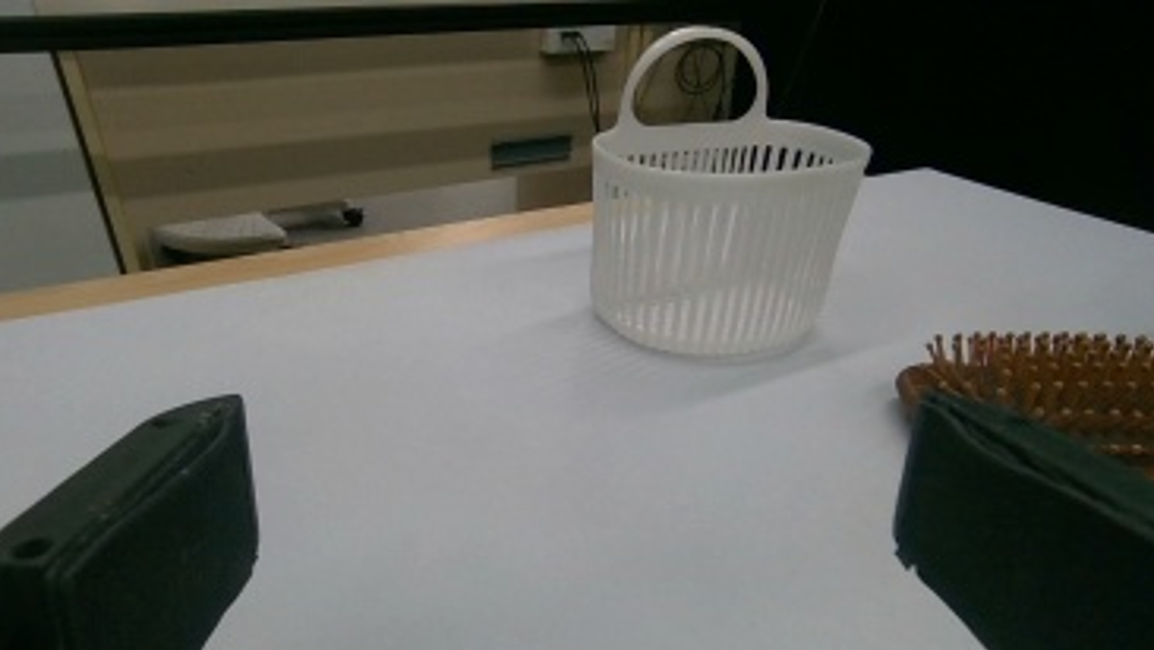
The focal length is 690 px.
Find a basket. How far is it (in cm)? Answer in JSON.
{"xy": [720, 197], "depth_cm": 29.1}
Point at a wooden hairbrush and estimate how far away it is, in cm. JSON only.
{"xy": [1083, 383], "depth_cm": 25.9}
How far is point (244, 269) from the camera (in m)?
0.481
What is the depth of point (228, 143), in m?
1.330
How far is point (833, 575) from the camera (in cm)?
22.5
